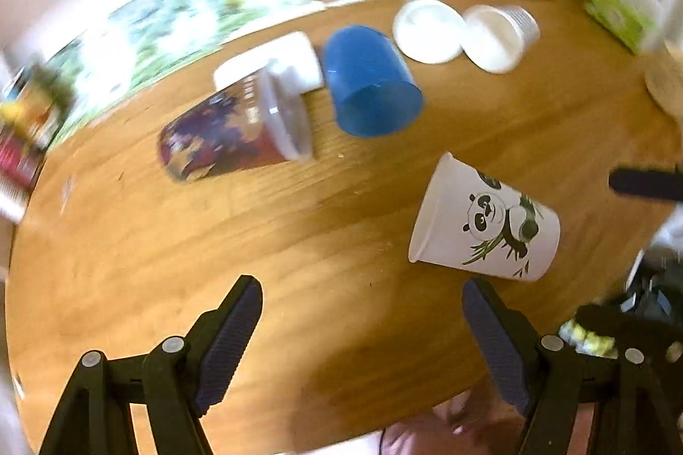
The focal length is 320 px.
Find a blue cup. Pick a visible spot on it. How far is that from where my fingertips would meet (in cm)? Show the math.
Where the fingertips would meet: pixel (358, 279), depth ≈ 13.1 cm
Blue cup: pixel (376, 96), depth ≈ 22.7 cm
Forward = object depth − fingertip depth = 22.7 − 13.1 = 9.6 cm
Right of the fingertips ≈ 1.3 cm
Down from the fingertips ≈ -11.0 cm
Total distance = √(forward² + right² + down²) = √(9.6² + 1.3² + (-11.0)²) = 14.7 cm
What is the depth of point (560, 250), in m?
0.21
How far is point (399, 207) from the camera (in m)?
0.24
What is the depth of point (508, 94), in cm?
28.8
